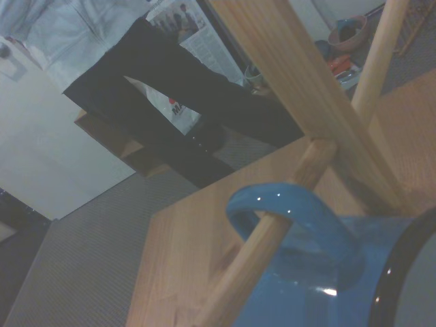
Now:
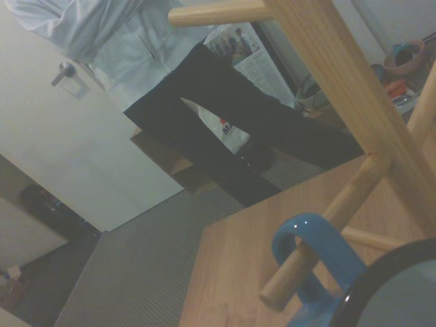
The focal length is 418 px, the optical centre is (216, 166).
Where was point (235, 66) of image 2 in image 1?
[181, 43]
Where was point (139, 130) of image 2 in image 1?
[84, 112]
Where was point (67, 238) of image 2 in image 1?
[15, 229]
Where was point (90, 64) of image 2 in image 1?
[25, 41]
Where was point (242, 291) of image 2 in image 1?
[191, 280]
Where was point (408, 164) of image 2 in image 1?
[355, 149]
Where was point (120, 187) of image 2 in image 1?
[68, 173]
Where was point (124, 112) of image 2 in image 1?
[64, 92]
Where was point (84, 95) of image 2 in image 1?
[21, 76]
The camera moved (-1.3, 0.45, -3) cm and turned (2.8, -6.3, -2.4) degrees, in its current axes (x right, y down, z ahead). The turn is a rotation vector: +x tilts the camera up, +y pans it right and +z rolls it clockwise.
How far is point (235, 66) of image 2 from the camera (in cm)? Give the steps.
Match in image 1: (181, 43)
Lens distortion: small
With the camera's turn undone = (181, 43) rotated by (-2.8, 6.3, 2.4) degrees = (232, 65)
Disparity in x = 232 − 235 = -3 px, too small to triangulate
Depth ≈ 213.4 cm
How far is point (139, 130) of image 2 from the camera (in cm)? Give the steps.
Match in image 1: (84, 112)
Lens distortion: small
With the camera's turn undone = (84, 112) rotated by (-2.8, 6.3, 2.4) degrees = (135, 130)
Disparity in x = 135 − 139 = -4 px, too small to triangulate
Depth ≈ 242.7 cm
